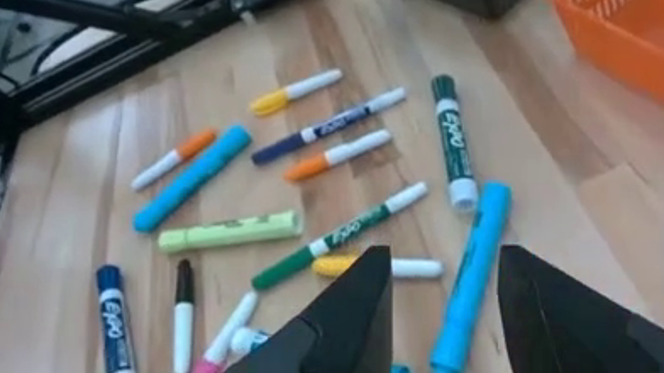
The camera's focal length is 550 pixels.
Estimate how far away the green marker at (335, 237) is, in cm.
37.4
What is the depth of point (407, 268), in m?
0.34
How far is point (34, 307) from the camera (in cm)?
45.0
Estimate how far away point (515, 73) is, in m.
0.42
